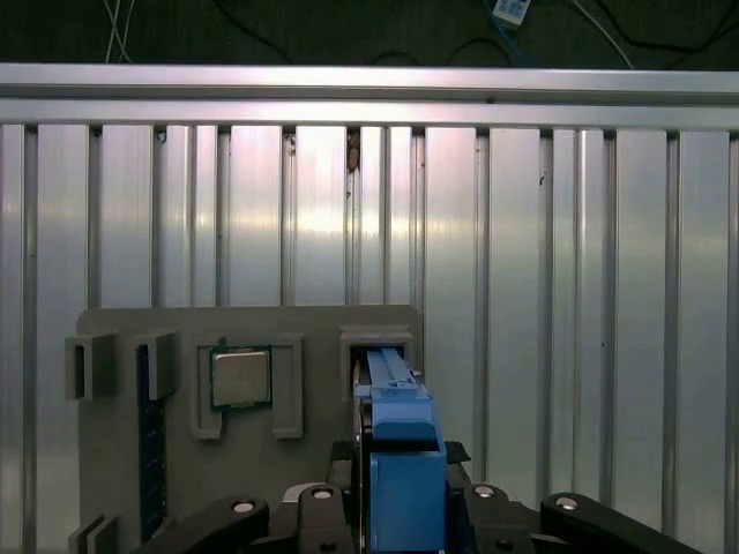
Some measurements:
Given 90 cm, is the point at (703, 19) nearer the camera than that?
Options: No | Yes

No

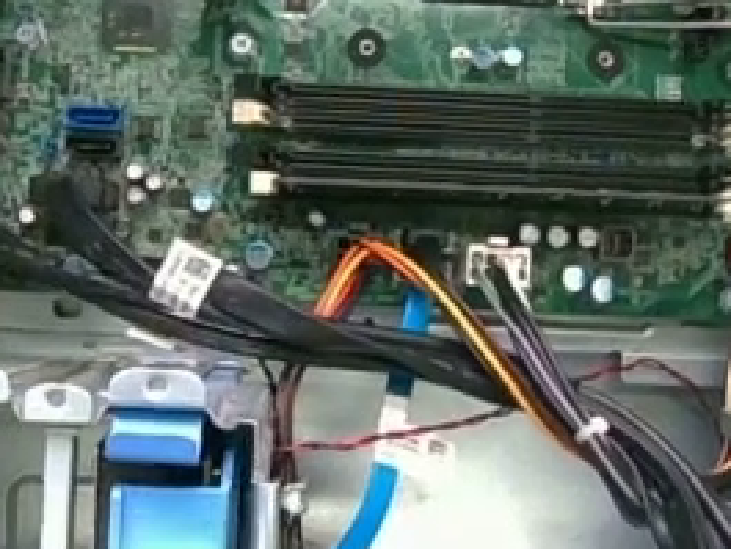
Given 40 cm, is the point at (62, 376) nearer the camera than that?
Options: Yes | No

Yes

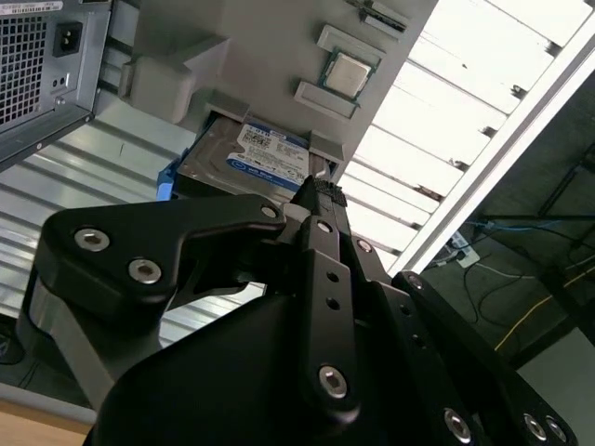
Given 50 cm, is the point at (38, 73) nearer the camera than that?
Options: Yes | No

Yes

